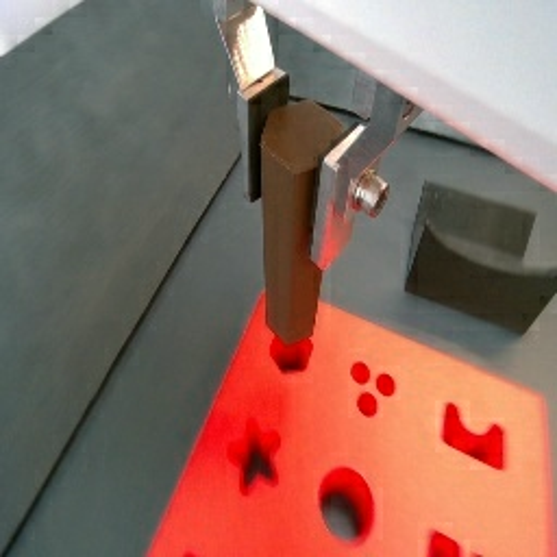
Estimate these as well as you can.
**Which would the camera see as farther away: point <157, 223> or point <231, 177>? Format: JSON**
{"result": "point <231, 177>"}

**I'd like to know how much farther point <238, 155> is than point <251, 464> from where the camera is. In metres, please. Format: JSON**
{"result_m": 0.211}

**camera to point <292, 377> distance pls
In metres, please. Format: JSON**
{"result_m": 0.268}

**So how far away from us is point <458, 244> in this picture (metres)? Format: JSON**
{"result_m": 0.390}

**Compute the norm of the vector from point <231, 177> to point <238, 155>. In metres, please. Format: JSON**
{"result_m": 0.033}

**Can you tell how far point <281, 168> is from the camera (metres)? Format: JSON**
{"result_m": 0.124}

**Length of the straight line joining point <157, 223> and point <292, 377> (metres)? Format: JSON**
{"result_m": 0.212}

